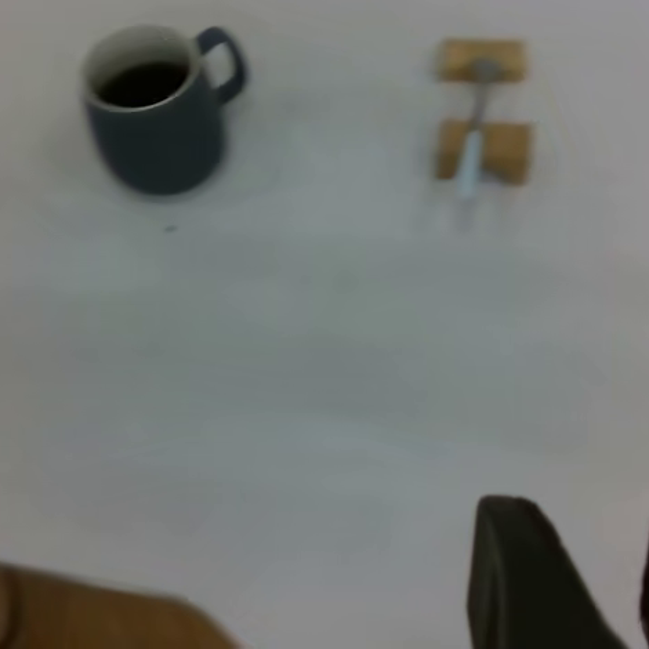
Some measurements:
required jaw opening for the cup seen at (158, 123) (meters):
0.093
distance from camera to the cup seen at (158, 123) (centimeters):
53.8
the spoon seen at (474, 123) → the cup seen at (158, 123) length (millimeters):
213
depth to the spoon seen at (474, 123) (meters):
0.572
